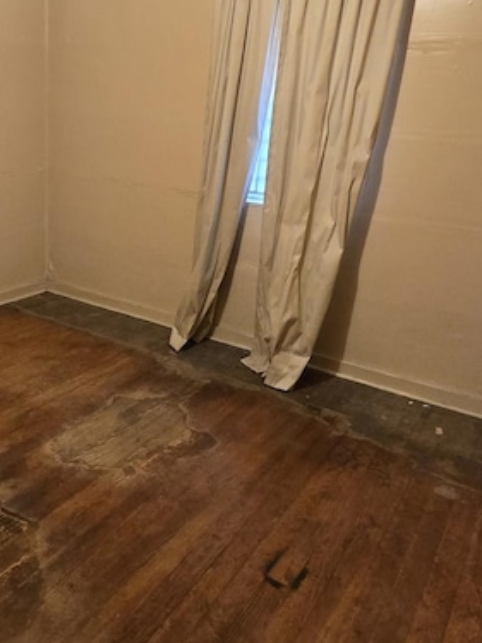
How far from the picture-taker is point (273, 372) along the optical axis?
10.2 ft

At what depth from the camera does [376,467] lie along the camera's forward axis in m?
2.50

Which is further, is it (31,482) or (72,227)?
(72,227)

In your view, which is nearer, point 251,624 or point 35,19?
point 251,624

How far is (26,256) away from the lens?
391 cm

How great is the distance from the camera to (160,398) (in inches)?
111

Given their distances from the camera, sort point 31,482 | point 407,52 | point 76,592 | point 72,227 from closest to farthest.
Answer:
point 76,592
point 31,482
point 407,52
point 72,227

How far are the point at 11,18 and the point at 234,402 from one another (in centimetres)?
273

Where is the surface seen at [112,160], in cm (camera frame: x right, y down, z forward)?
(-88, -106, 366)

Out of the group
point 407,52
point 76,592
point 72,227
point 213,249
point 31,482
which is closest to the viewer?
point 76,592

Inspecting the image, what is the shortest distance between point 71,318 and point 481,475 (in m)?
2.50

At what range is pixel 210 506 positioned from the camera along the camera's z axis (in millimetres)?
2103

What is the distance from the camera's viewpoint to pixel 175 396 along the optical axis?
286cm

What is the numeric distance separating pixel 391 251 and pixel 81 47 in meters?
2.32

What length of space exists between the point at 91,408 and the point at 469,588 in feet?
5.34

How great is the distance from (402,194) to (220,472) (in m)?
1.61

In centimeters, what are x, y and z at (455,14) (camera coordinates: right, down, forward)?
(89, -134, 266)

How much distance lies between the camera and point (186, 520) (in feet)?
6.60

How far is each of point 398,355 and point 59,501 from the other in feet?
6.28

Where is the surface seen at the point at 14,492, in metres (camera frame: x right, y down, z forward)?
(-0.85, 0.64, 2.01)

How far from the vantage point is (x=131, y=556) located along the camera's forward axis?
5.95 ft

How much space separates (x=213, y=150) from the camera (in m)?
3.13

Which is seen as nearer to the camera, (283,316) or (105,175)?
(283,316)
